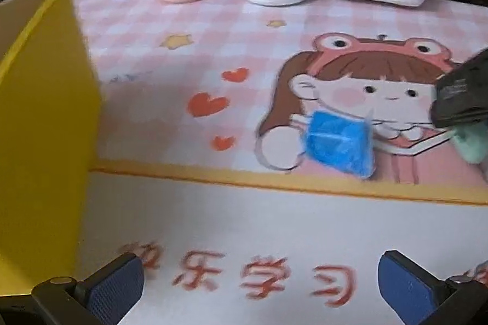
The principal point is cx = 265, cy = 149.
Q1. Suppose the camera sits at the origin with axes x right, y down, z forward. Where, in centimeters, is the blue packet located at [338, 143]?
A1. (4.9, -1.0, 26.4)

